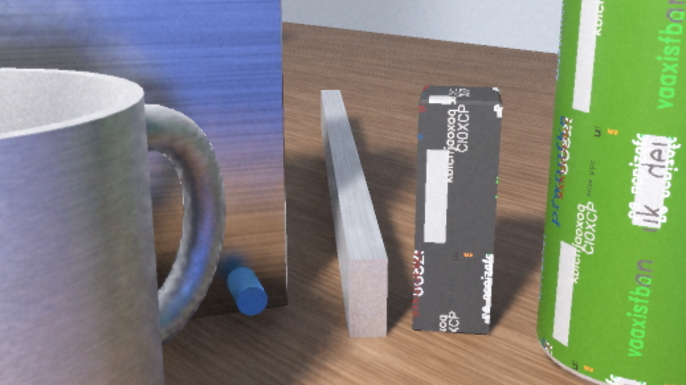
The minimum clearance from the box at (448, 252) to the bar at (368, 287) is 0.7 cm.
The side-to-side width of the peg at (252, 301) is 0.8 cm.
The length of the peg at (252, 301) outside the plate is 1.5 cm.
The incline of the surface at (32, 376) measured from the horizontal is 90°.
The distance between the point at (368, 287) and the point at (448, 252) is 2.3 cm.
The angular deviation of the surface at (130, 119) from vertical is 0°.
